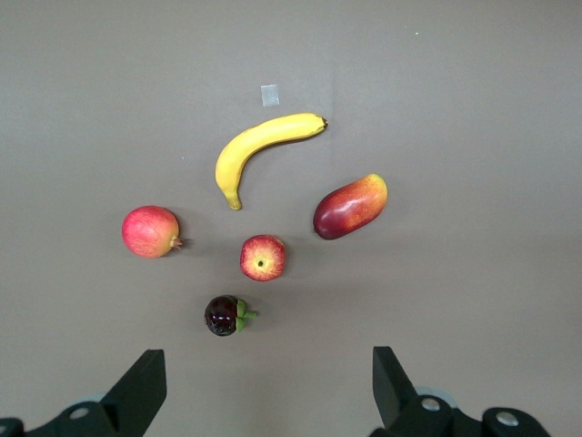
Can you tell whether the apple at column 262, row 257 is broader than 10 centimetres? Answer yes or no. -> No.
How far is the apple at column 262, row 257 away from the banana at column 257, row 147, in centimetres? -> About 15.8 centimetres.
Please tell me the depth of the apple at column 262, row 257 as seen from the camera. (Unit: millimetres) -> About 500 millimetres.
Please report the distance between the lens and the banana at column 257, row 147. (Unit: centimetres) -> About 50.8 centimetres.
